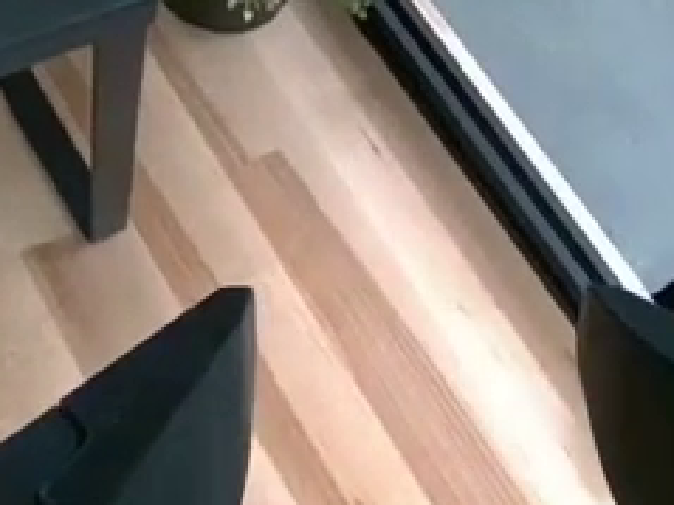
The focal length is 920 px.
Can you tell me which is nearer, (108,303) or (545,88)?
(108,303)

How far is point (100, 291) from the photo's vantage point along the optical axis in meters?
0.349

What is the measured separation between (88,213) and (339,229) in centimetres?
10.2

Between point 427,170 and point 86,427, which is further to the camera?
point 427,170

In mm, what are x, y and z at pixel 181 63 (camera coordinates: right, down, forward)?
(-68, -83, 397)

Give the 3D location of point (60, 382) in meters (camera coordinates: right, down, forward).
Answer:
(-0.098, 0.046, 0.332)

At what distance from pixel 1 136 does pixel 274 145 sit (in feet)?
0.366

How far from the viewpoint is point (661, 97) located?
5.327 feet

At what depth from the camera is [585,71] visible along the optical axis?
1604 mm

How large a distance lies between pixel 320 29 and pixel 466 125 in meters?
0.083

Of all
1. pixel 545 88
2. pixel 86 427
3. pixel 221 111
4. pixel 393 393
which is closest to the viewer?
pixel 86 427

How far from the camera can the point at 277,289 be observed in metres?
0.367

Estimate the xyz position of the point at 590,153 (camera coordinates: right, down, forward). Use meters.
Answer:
(0.428, -0.168, 1.529)

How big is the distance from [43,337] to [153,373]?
27.1 centimetres

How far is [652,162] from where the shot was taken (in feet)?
5.107

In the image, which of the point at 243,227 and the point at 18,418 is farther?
the point at 243,227

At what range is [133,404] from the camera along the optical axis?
2.98 inches

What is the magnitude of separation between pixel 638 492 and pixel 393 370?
275 millimetres

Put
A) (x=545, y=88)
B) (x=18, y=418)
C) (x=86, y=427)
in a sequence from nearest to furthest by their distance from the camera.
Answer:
(x=86, y=427)
(x=18, y=418)
(x=545, y=88)

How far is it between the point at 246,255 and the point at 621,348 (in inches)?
11.15

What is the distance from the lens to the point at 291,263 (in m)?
0.372

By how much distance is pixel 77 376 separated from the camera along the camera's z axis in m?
0.335

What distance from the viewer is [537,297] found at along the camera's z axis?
0.395 m
